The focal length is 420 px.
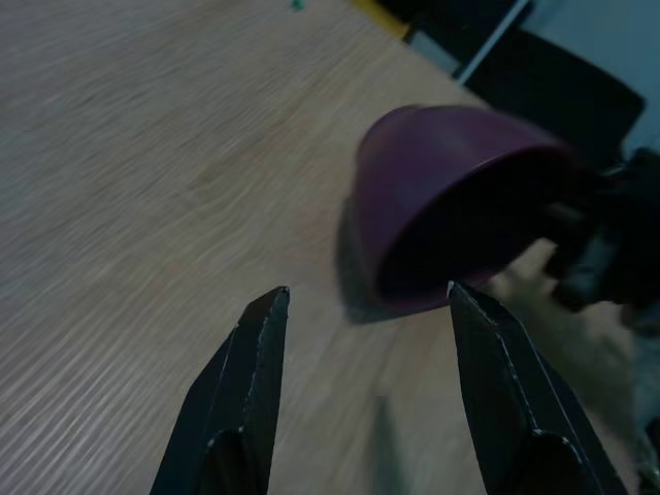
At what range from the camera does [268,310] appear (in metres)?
0.092

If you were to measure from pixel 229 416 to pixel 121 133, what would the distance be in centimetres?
22.0

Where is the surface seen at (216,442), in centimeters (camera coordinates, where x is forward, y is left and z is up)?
(6.3, 1.7, -2.9)

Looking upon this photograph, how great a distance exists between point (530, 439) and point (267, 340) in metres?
0.049

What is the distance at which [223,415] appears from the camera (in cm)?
6.6

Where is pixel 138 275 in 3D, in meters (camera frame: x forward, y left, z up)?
(0.198, 0.091, -0.013)

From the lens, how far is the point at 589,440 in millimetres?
63

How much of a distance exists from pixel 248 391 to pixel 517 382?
1.79 inches

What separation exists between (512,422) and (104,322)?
17.0cm

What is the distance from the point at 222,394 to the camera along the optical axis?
2.74 inches

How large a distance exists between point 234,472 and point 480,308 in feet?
0.185

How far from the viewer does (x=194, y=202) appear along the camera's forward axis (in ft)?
0.763

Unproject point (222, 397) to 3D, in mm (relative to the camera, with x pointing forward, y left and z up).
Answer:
(69, 18, -25)

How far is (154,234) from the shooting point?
0.213 metres

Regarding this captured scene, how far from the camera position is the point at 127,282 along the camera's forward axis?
7.66 inches

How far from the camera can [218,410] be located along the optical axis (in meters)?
0.067

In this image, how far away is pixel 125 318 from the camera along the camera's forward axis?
0.610ft
